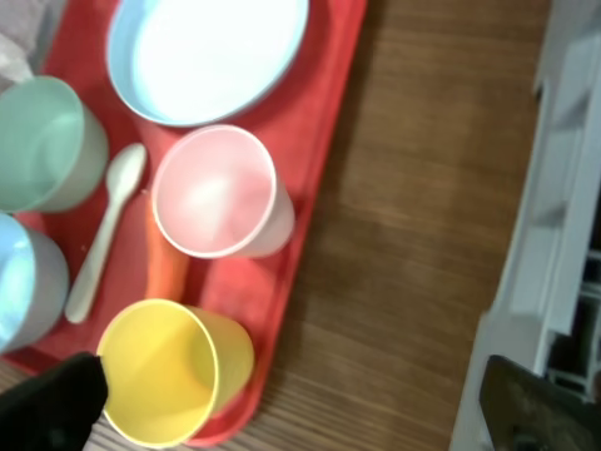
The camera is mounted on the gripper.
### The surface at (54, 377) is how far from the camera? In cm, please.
Around 7.5 centimeters.

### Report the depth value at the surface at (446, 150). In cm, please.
Its depth is about 28.5 centimeters.

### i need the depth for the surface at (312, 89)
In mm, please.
Depth: 318 millimeters.

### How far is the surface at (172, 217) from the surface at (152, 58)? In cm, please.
That's roughly 20.0 centimeters.

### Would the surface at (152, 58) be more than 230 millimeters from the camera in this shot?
Yes.

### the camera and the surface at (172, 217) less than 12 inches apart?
Yes.

